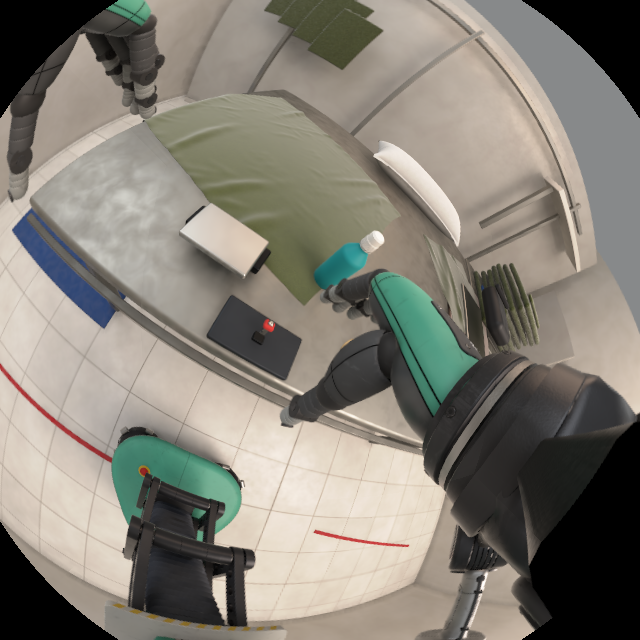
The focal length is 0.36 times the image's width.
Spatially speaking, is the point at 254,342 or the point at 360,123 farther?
the point at 360,123

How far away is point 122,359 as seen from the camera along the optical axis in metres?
0.771

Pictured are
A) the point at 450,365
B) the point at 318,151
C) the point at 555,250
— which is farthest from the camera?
the point at 555,250

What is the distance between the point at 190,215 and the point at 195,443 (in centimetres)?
98.7

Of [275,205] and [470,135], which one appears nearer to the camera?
[275,205]

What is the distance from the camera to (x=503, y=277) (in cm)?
120.4

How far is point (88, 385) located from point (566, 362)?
3.835 metres

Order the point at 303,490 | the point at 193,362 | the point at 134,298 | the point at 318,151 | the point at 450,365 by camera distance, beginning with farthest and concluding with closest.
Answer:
the point at 303,490 > the point at 193,362 > the point at 318,151 > the point at 134,298 > the point at 450,365

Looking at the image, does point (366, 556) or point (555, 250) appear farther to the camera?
point (555, 250)

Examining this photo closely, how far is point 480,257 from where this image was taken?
6.779 ft

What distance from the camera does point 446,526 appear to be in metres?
1.495

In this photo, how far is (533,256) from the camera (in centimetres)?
169.9

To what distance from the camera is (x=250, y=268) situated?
1.254 ft

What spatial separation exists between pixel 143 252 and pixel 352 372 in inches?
16.70

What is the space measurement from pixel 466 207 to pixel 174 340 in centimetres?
243.4

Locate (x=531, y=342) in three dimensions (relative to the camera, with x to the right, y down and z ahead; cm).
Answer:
(159.5, 17.0, 118.7)

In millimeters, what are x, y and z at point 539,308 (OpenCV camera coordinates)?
(2616, -137, 1816)

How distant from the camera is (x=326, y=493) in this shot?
1133 millimetres

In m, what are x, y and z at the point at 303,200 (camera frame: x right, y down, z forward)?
(-0.048, -0.345, 0.594)

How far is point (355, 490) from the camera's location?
4.088ft

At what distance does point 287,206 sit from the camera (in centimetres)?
55.0

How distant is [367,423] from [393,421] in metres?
0.099

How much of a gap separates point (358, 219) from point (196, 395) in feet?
3.402
